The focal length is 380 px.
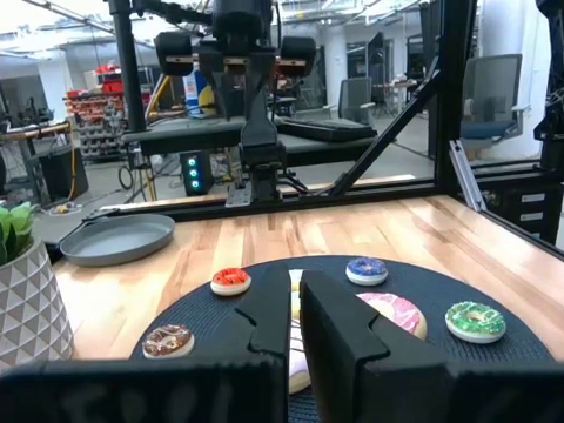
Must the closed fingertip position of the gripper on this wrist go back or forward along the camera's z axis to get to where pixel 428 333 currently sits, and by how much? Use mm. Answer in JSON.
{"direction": "forward", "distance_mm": 272}

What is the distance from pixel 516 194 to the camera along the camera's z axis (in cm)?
80.0

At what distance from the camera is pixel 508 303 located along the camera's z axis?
0.432 m

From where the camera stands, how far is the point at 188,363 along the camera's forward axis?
0.034m

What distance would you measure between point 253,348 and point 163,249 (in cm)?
61.4

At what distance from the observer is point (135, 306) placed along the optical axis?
48.3 cm

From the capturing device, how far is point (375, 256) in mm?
565

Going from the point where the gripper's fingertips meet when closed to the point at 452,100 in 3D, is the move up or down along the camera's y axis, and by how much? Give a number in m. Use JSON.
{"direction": "up", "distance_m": 0.227}

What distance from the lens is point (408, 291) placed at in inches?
18.01

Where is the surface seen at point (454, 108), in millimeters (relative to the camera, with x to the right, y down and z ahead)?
(322, -193, 731)

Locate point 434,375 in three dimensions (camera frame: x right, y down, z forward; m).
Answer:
(0.016, 0.018, 0.042)

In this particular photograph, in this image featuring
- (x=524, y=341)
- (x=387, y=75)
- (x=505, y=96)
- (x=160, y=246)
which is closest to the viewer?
(x=524, y=341)

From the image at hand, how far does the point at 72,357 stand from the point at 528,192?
862mm

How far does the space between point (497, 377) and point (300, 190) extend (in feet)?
2.572

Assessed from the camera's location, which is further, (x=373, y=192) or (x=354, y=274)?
(x=373, y=192)

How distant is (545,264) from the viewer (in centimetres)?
50.6

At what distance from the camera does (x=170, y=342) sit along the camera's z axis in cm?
37.6

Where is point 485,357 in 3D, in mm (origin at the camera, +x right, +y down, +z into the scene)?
(178, 128, 339)

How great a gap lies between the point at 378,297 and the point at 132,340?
0.893 feet

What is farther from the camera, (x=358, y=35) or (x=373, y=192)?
(x=358, y=35)

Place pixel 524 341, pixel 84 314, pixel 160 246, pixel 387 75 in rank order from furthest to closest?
pixel 387 75, pixel 160 246, pixel 84 314, pixel 524 341

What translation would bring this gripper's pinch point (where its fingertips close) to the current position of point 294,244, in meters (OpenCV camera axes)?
(0.014, 0.034, 0.512)

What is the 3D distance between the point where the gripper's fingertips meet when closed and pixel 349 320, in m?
0.038

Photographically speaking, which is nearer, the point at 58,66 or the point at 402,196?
the point at 402,196

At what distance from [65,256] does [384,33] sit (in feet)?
14.696

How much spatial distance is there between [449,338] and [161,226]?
0.526 metres

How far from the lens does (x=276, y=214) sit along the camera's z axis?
0.758 m
